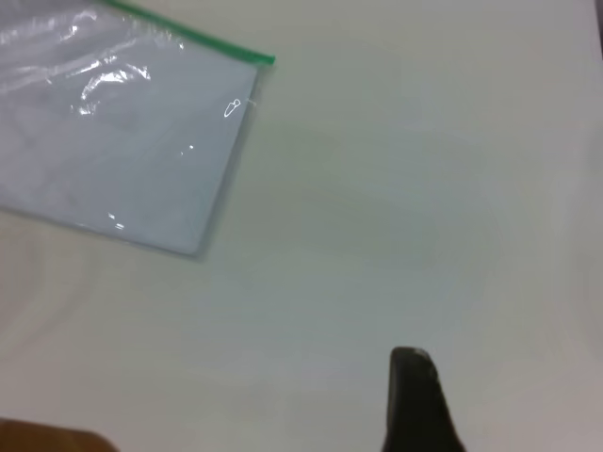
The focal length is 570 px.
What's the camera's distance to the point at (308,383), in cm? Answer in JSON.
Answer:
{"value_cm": 47.2}
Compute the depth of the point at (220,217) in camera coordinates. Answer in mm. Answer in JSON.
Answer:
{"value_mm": 530}
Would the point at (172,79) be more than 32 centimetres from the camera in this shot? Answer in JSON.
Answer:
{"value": true}
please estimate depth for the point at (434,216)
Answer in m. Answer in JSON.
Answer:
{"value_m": 0.538}
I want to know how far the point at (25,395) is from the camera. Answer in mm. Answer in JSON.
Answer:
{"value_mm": 461}
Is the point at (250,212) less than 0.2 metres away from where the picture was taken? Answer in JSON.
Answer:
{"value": false}
